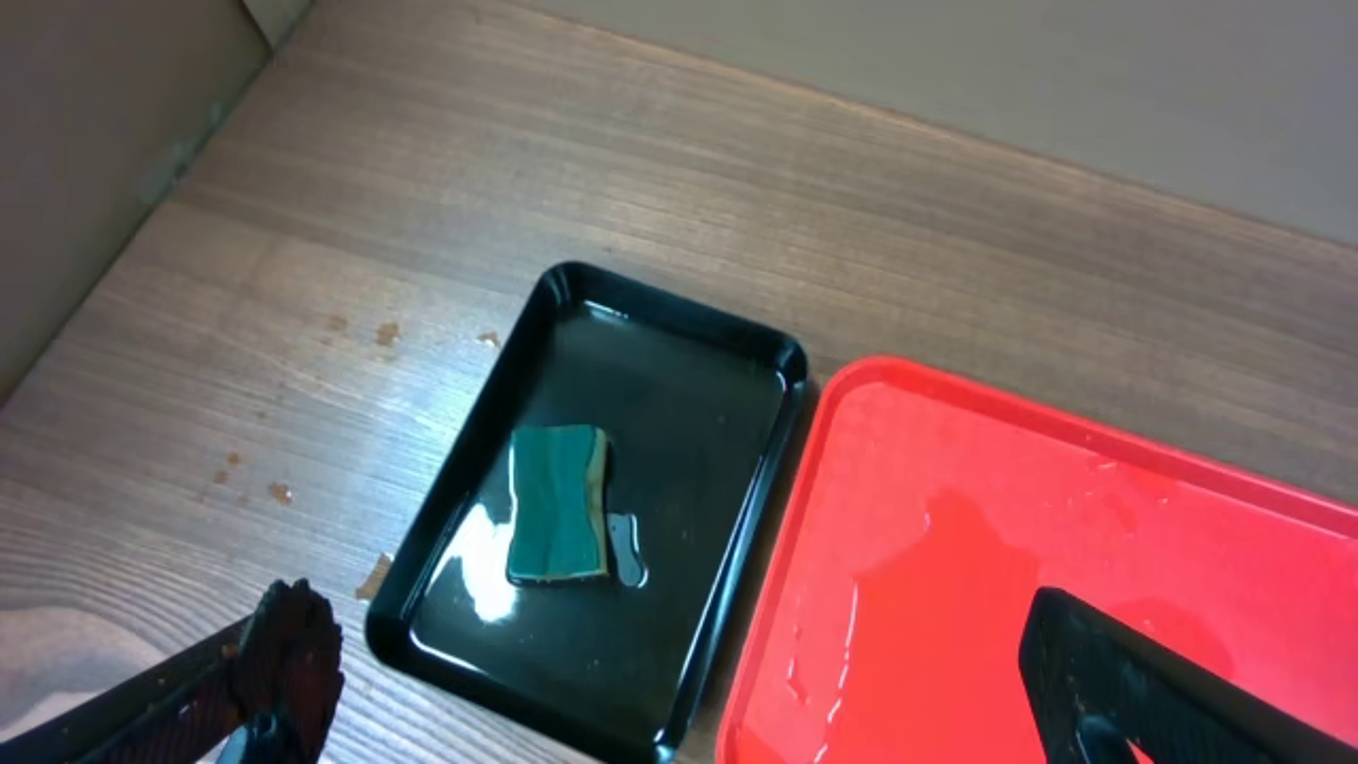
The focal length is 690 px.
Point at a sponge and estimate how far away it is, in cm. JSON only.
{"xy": [559, 455], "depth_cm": 42.5}
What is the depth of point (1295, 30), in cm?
40.5
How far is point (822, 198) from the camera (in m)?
0.528
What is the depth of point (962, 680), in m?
0.403
